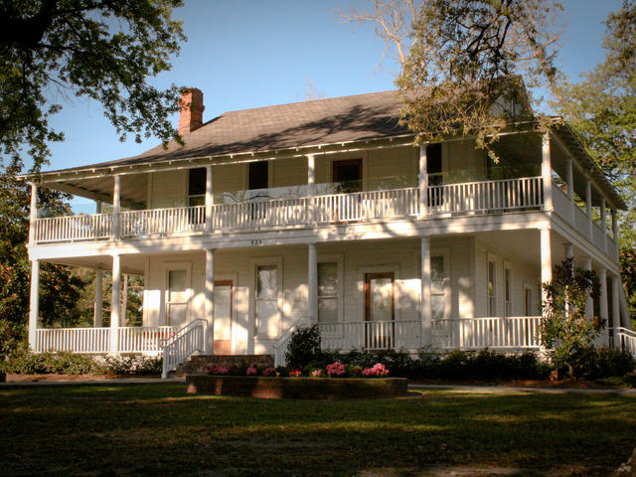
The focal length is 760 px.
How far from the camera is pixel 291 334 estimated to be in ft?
65.1

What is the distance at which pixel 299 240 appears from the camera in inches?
846

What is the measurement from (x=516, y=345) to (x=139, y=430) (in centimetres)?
1298

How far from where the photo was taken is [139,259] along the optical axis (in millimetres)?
25859

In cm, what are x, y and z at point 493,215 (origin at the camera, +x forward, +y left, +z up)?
(1936, -449, 60)

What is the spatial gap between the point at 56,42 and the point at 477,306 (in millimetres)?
12839

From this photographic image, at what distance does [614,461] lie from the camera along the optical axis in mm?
6480

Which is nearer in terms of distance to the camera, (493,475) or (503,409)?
(493,475)

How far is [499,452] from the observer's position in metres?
6.91

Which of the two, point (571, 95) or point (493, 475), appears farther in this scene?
point (571, 95)

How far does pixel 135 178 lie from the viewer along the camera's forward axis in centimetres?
2634

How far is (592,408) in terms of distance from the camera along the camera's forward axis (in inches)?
424

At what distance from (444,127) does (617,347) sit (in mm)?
11452

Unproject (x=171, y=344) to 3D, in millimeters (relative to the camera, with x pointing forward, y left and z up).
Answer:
(21156, 4105, -2964)

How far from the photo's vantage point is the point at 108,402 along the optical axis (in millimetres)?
11469

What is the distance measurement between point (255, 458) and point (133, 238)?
17907 mm

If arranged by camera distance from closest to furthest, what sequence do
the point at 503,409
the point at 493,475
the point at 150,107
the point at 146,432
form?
the point at 493,475 → the point at 146,432 → the point at 503,409 → the point at 150,107

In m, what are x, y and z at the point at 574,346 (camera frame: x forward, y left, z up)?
(17.12, -5.82, -2.44)

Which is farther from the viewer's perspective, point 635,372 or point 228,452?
point 635,372

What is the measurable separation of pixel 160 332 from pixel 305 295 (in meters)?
4.68

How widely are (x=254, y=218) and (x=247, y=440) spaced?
50.8 feet

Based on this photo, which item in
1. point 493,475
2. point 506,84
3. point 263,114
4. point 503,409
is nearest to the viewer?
point 493,475

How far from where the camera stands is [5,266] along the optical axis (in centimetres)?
2928
